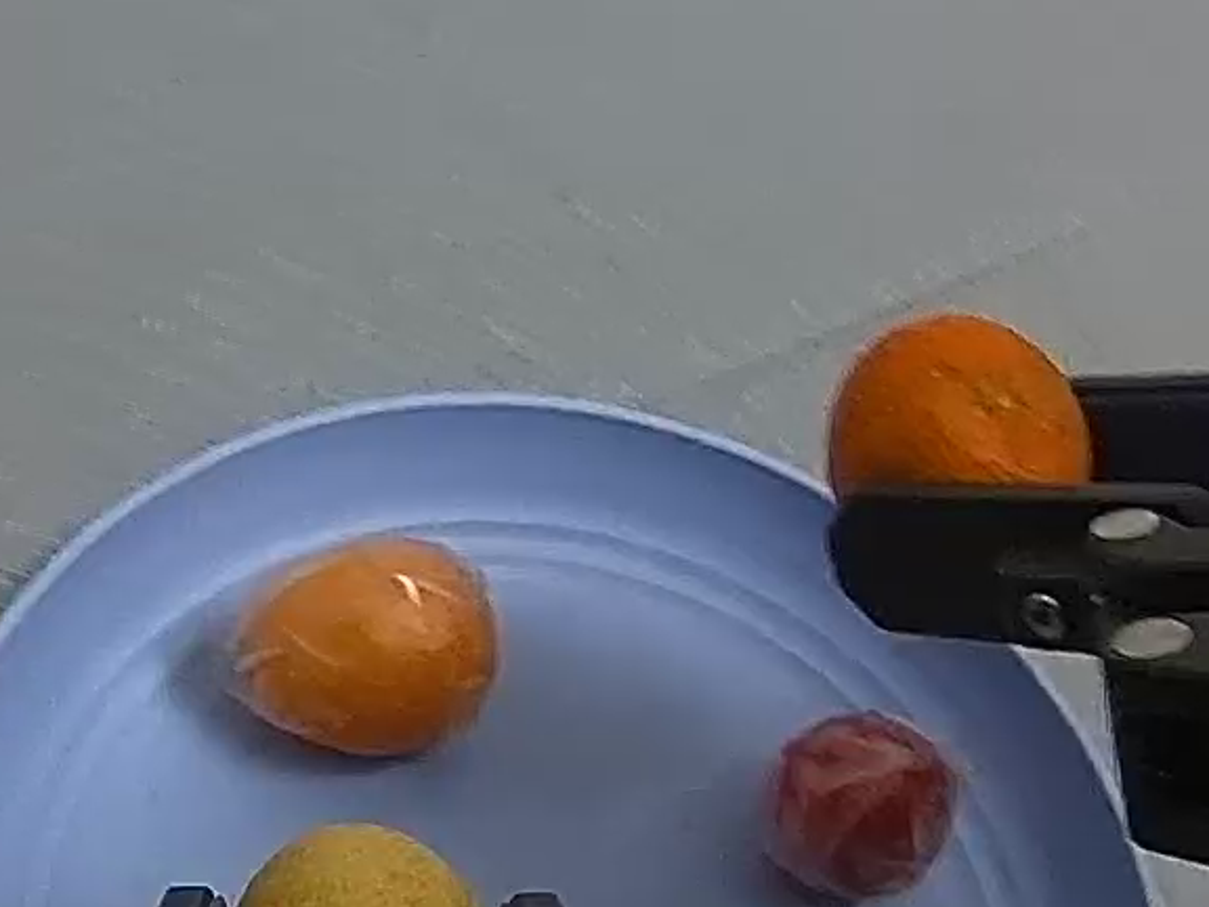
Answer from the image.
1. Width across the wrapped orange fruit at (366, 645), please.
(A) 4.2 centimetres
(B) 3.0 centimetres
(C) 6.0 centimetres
A
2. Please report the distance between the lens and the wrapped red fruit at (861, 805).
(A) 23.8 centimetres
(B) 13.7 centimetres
A
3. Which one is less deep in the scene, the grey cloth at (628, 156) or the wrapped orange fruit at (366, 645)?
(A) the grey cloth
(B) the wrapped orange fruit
B
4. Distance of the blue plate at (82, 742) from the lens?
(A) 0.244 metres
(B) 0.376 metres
A
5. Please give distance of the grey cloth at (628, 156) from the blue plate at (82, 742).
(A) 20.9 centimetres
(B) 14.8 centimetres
A
